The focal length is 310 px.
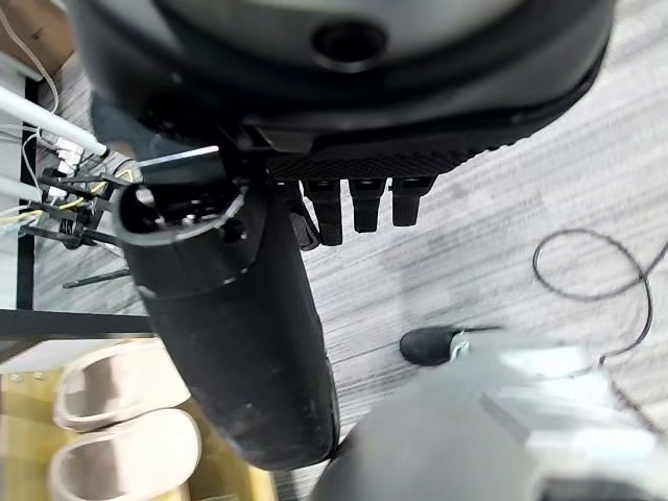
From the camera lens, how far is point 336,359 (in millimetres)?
648

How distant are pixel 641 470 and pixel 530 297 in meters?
0.52

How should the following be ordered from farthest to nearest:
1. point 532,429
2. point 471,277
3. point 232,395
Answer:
point 471,277 → point 532,429 → point 232,395

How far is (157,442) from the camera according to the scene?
14.58 inches

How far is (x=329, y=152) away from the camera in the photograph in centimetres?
6.2

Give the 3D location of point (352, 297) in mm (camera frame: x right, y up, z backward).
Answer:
(42, -80, -662)

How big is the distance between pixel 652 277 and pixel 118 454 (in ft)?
2.66

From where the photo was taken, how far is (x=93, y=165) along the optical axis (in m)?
1.03

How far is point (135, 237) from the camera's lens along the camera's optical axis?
2.24 inches

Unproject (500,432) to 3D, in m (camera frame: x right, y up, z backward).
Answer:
(0.058, -0.059, -0.108)

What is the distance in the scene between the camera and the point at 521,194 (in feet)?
1.91

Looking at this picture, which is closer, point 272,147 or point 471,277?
point 272,147

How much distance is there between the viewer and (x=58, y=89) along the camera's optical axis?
121.7 cm

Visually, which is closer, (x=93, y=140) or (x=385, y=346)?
(x=385, y=346)

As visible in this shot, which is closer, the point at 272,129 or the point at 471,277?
the point at 272,129

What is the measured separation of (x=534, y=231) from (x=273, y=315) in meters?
0.63

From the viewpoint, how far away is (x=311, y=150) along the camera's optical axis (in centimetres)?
6.1

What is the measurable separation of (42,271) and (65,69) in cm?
82.9

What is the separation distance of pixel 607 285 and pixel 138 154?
26.67 inches

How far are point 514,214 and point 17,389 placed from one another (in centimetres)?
85.2

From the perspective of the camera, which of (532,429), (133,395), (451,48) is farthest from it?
(133,395)

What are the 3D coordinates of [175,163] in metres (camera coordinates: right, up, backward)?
(-0.030, 0.019, -0.061)

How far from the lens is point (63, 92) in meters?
1.20
